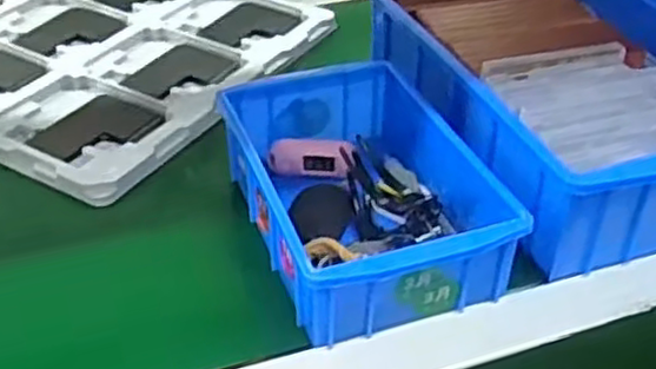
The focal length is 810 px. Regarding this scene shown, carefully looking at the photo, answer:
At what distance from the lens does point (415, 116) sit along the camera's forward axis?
1.813 ft

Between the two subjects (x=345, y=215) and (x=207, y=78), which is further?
(x=207, y=78)

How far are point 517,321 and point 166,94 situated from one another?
331mm

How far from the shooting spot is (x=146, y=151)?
0.58 meters

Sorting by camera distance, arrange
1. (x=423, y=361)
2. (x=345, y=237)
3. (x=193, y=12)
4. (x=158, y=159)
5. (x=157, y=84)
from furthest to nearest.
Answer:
(x=193, y=12)
(x=157, y=84)
(x=158, y=159)
(x=345, y=237)
(x=423, y=361)

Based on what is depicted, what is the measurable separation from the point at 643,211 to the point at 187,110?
0.33 meters

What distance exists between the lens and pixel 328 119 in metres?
0.59

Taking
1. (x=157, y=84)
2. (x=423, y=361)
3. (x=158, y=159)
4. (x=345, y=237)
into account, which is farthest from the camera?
(x=157, y=84)

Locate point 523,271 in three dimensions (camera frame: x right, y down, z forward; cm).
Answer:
(12.3, 5.4, 51.9)

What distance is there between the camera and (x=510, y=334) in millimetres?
469

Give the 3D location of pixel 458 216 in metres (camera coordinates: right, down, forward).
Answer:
(0.083, 0.020, 0.524)

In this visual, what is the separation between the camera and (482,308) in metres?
0.48

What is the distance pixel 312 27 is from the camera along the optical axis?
2.394 feet

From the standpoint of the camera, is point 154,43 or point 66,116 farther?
point 154,43

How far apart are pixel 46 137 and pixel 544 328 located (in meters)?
0.37

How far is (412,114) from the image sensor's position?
0.56 meters

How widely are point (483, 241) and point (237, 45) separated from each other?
350 mm

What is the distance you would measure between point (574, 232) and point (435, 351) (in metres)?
0.11

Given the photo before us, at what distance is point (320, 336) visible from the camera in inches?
17.75

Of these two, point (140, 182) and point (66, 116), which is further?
point (66, 116)

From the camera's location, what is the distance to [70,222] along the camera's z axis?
539mm

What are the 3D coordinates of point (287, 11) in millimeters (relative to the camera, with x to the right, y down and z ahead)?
(-38, -164, 761)

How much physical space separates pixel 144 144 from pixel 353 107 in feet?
0.51
